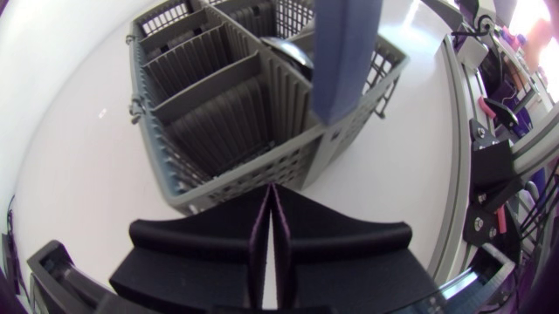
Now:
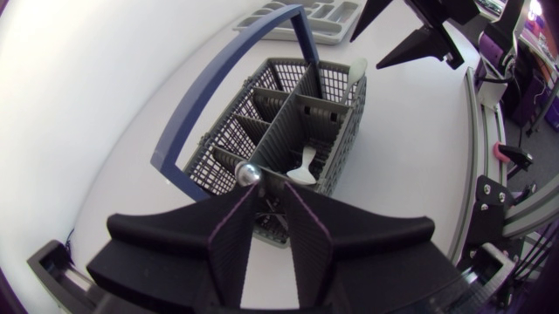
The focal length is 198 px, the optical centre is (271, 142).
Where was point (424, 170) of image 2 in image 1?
[408, 107]
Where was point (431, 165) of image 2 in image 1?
[414, 104]
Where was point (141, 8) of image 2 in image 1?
out of view
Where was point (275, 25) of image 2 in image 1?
out of view
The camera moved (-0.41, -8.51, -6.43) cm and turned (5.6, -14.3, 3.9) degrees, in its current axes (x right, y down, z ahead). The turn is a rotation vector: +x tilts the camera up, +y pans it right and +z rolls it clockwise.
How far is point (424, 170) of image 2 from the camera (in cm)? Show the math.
Same point in image 1: (408, 107)
Lens distortion: too large to triangulate
Depth by eye ≈ 23.3 cm
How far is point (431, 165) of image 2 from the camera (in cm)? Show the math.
Same point in image 1: (414, 104)
Lens distortion: too large to triangulate
Depth by eye ≈ 23.3 cm
